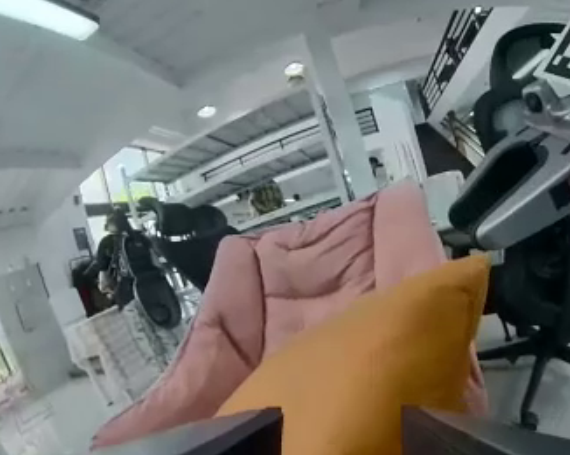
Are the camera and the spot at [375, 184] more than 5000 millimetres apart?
No
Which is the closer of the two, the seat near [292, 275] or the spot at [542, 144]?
spot at [542, 144]
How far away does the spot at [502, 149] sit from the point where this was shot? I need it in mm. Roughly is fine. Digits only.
172
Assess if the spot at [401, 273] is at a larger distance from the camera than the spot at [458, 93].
No
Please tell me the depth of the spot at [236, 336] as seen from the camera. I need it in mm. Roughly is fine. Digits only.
674
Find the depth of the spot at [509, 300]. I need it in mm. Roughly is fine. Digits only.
534
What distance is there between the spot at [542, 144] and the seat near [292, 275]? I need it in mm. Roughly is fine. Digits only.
645
